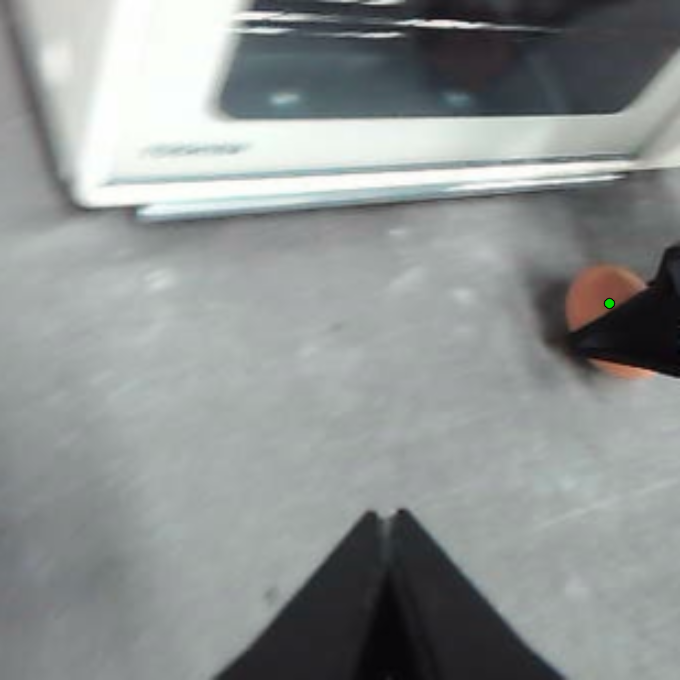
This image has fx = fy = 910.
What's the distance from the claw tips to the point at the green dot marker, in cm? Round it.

34

